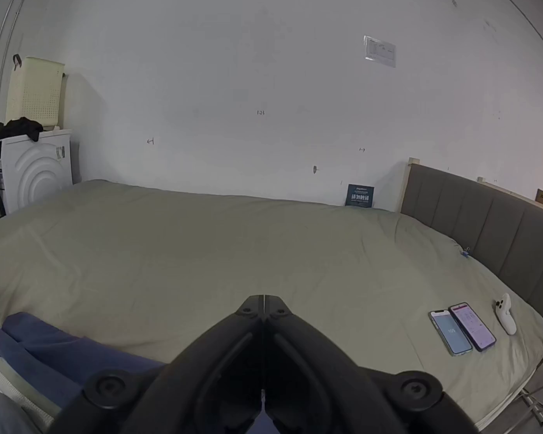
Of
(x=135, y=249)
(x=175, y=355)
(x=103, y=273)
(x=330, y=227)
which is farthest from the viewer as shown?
(x=330, y=227)

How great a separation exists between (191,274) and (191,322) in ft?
0.484

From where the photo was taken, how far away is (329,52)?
38.18 inches

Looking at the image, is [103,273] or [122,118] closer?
[103,273]

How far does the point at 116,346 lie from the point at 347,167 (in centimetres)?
126.9

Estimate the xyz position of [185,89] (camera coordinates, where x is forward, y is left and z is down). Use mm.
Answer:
(1020, 471, -695)

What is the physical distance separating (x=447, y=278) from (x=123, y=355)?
821 millimetres

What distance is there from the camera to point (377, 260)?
25.16 inches

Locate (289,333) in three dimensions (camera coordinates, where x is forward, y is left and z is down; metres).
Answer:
(0.076, -0.007, 0.044)

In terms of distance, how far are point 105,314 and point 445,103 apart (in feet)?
6.232

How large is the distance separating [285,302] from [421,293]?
0.379 metres

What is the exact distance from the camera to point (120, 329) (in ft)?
0.998

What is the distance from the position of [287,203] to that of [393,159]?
0.723 metres

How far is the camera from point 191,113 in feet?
3.508

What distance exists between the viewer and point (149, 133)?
109.4 cm

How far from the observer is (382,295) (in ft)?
1.620

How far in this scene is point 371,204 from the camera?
128.7cm

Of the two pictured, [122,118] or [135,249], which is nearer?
[135,249]

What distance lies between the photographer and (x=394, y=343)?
1.162ft

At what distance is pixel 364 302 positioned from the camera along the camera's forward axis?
0.469 metres

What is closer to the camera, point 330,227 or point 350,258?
point 350,258

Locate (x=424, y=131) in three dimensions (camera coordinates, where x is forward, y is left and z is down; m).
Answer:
(1.126, -0.987, -0.527)

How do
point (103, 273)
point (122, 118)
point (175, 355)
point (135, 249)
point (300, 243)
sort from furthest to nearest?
point (122, 118) > point (300, 243) > point (135, 249) > point (103, 273) > point (175, 355)
